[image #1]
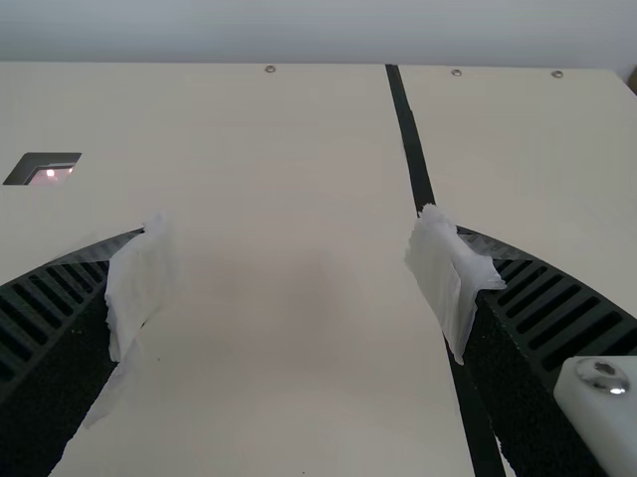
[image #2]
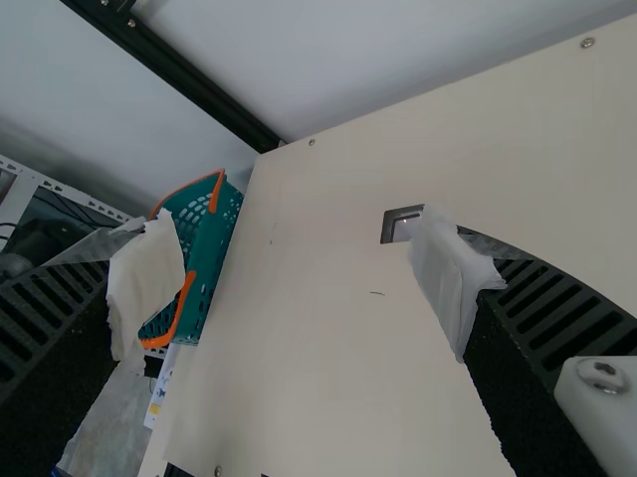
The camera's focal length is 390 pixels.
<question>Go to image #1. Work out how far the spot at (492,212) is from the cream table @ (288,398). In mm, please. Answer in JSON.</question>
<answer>{"estimate_mm": 254}</answer>
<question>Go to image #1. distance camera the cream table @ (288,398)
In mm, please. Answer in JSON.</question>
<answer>{"estimate_mm": 263}</answer>
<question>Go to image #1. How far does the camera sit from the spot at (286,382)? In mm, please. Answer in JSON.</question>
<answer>{"estimate_mm": 270}</answer>
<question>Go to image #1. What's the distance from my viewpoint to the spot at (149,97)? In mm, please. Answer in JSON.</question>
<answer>{"estimate_mm": 486}</answer>
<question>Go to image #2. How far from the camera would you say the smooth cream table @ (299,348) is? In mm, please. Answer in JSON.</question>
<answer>{"estimate_mm": 552}</answer>
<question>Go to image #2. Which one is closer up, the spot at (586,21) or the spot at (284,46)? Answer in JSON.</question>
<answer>{"estimate": "spot at (586,21)"}</answer>
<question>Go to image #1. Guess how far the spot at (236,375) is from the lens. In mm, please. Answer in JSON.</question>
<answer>{"estimate_mm": 273}</answer>
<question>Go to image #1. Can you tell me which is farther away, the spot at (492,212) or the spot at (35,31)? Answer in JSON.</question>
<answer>{"estimate": "spot at (35,31)"}</answer>
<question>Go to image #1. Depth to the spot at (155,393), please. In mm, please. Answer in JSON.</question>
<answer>{"estimate_mm": 265}</answer>
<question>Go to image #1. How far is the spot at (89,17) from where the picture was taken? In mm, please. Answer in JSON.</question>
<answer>{"estimate_mm": 547}</answer>
